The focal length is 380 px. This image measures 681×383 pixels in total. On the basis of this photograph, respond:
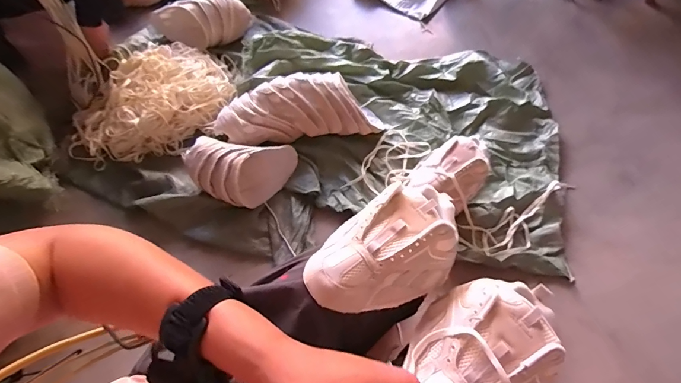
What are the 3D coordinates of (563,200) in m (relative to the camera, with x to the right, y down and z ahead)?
(0.602, 0.025, 1.031)

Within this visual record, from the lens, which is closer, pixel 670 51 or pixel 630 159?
pixel 630 159

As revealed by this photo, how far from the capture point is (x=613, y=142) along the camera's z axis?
3.930ft

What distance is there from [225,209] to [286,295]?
0.609m

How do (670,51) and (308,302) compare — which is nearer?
(308,302)

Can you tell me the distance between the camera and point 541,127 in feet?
3.822

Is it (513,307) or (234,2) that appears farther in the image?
(234,2)

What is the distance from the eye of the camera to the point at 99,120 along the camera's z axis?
1099 millimetres

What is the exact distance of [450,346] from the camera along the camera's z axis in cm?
43.3

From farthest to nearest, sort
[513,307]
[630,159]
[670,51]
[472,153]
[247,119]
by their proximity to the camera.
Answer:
1. [670,51]
2. [630,159]
3. [247,119]
4. [472,153]
5. [513,307]

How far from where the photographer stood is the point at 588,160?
116.0cm

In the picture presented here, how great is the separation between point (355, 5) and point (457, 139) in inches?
31.05

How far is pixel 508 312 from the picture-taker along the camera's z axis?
0.431 meters

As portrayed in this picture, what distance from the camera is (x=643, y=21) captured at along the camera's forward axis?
1415 millimetres

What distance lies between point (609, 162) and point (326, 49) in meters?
0.949

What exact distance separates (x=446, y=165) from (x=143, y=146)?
83.2 cm

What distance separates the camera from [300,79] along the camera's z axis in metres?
1.078

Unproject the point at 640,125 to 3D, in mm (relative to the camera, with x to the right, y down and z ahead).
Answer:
(966, -211, 1229)

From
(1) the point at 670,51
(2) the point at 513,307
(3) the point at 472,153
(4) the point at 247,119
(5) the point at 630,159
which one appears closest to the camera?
(2) the point at 513,307

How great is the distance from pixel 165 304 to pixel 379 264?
0.267 metres

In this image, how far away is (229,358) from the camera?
0.799 ft

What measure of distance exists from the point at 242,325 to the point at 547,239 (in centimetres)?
98.1

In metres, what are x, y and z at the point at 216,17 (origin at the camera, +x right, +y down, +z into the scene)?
(-0.401, -0.564, 1.237)
